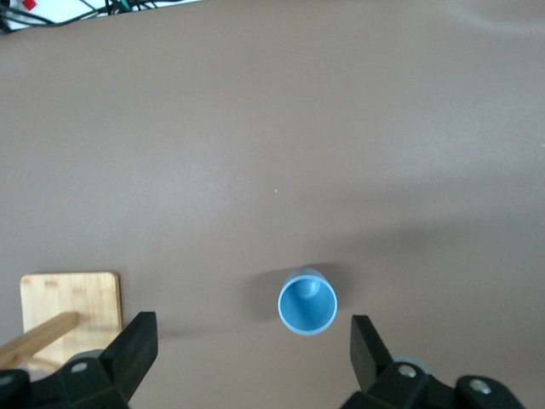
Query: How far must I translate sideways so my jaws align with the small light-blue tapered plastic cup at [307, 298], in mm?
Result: right by 63
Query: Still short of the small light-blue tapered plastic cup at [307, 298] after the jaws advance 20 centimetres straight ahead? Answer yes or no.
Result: yes
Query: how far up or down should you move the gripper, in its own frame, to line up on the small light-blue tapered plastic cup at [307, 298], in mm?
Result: down by 119
